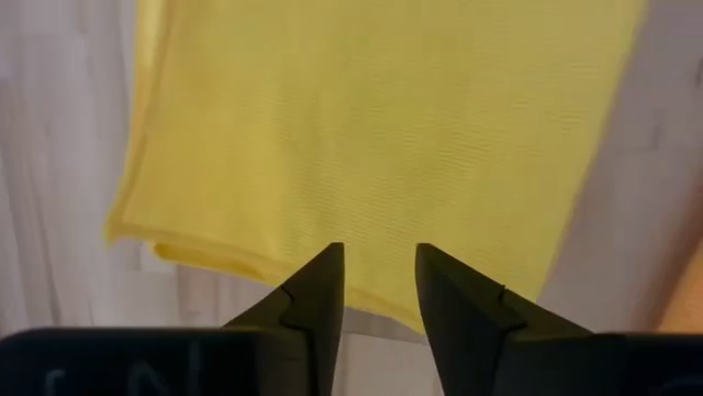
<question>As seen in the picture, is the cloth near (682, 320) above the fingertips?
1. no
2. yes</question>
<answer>1</answer>
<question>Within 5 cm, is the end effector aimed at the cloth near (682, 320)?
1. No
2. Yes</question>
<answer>1</answer>
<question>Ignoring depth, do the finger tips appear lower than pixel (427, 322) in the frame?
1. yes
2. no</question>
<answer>2</answer>
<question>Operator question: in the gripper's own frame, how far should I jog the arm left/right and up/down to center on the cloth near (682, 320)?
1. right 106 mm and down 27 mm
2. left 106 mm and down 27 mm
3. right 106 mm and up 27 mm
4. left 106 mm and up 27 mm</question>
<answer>1</answer>
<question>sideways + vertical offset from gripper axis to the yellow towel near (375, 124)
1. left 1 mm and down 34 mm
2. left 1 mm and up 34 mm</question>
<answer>2</answer>
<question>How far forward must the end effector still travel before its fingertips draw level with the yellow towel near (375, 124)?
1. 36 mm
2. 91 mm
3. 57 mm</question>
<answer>3</answer>
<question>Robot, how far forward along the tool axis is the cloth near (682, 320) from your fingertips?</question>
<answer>6 mm</answer>
